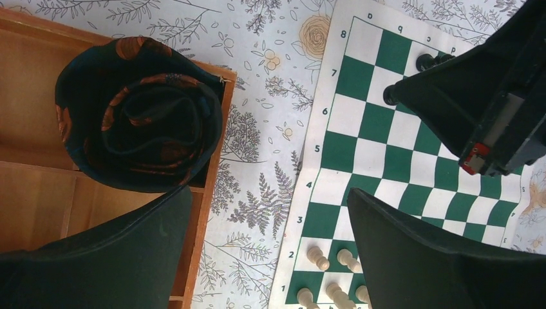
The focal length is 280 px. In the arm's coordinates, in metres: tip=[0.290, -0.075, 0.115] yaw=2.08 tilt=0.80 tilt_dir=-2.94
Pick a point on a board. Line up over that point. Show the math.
Board: pixel (374, 151)
Where the gripper would land: (236, 164)
Offset right in the image ≈ 0.145 m
Offset up in the image ≈ 0.007 m
Image right, in the arm's axes = (cos(yaw), sin(yaw)) = (cos(2.08), sin(2.08)) = (-0.487, 0.873)
Image up, in the arm's axes = (-sin(yaw), cos(yaw)) = (-0.873, -0.487)
Move = offset right × image right + offset up × image up = 0.145 × (-0.487, 0.873) + 0.007 × (-0.873, -0.487) = (-0.077, 0.123) m
Target = tip + move = (0.290, -0.075) + (-0.077, 0.123) = (0.213, 0.048) m
Length of the move = √((-0.077)² + 0.123²) = 0.145 m
Lined up to begin with (within 0.02 m)? 0.145 ≥ 0.02, so no
